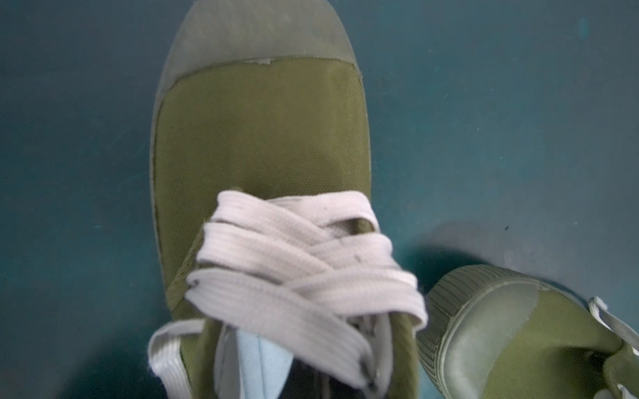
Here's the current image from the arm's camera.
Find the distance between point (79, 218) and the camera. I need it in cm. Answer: 11.6 centimetres.
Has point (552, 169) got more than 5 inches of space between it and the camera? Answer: Yes.
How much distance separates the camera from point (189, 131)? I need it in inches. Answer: 3.4 inches.
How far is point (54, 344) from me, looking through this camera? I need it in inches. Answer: 4.7 inches.
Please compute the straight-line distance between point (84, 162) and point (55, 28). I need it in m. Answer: 0.059 metres.
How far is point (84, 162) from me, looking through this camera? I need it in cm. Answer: 11.4 centimetres.
